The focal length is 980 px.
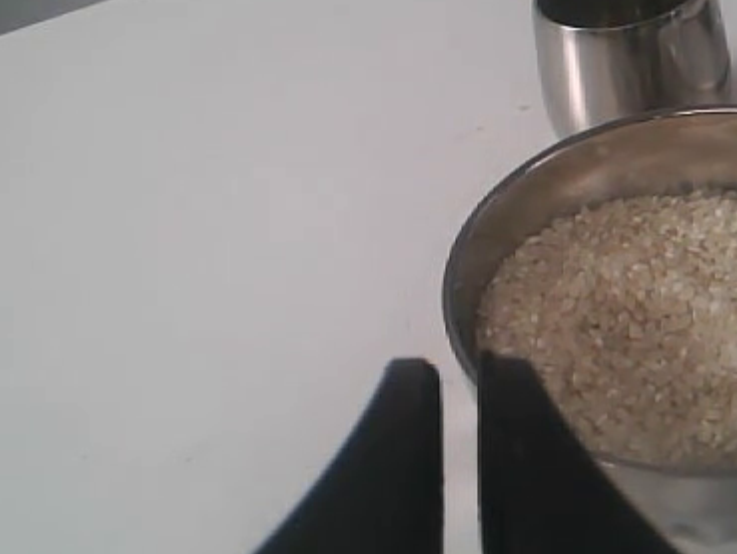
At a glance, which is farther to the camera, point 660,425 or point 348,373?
point 348,373

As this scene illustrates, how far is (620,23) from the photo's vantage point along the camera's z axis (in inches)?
17.68

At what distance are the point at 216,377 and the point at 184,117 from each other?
0.701 feet

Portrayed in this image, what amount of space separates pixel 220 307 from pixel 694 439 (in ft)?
0.78

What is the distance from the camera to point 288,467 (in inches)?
16.61

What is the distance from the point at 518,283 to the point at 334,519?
0.32 m

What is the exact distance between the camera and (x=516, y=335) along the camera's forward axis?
35.0cm

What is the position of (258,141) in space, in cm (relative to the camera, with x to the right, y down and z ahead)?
(-6.4, -7.9, 57.1)

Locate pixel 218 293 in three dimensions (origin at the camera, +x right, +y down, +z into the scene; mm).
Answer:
(-73, 7, 496)

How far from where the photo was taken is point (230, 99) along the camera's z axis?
0.61 metres

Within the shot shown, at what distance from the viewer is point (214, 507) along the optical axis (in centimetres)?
42.2

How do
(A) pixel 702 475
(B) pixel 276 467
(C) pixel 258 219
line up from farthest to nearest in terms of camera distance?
(C) pixel 258 219 > (B) pixel 276 467 > (A) pixel 702 475

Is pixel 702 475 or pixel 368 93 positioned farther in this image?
pixel 368 93

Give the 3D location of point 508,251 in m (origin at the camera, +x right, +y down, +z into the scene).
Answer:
(0.057, -0.010, 0.399)

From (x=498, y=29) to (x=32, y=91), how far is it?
330mm

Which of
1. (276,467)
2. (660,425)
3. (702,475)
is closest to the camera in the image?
(702,475)

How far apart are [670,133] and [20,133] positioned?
1.460 feet

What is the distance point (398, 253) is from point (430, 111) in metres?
0.11

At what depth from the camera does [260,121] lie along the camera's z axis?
0.58 m

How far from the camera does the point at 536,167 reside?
0.39m

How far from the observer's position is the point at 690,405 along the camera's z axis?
13.84 inches

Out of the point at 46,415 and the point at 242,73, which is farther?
the point at 242,73

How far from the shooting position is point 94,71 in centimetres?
68.9
